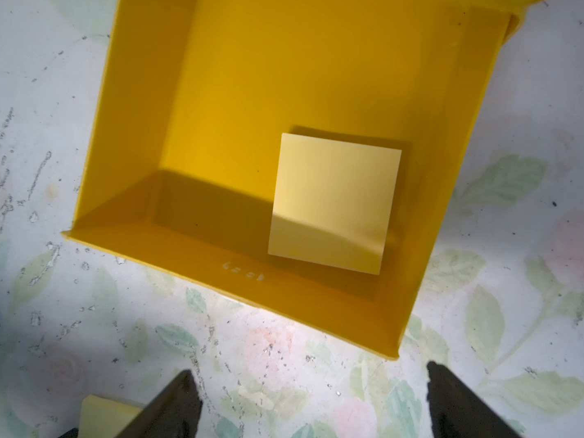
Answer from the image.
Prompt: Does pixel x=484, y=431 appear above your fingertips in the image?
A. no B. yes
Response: A. no

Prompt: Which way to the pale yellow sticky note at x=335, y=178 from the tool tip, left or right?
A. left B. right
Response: B. right

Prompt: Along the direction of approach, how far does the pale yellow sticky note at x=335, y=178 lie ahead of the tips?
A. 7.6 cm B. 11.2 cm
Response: B. 11.2 cm

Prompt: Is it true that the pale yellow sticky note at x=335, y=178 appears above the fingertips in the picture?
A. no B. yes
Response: B. yes

